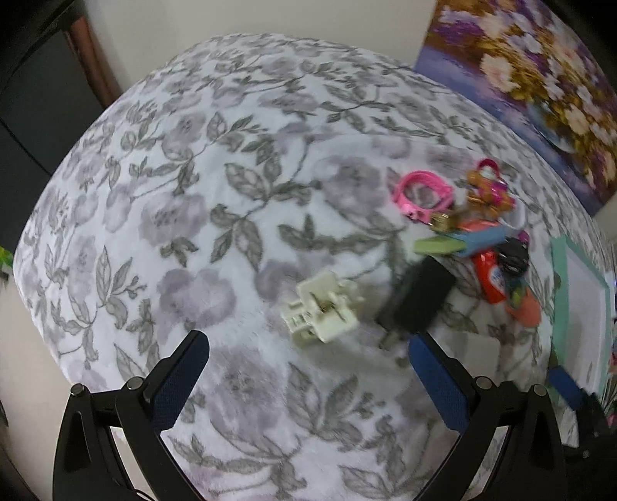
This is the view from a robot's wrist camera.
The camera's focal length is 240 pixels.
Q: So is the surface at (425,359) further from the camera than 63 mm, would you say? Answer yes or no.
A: Yes
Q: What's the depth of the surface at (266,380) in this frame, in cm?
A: 15.3 cm
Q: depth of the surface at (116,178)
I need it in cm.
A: 20.2 cm
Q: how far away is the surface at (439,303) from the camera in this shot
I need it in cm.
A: 13.6 cm
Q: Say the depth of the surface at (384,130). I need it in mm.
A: 234 mm
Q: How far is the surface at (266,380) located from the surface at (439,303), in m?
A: 0.130 m
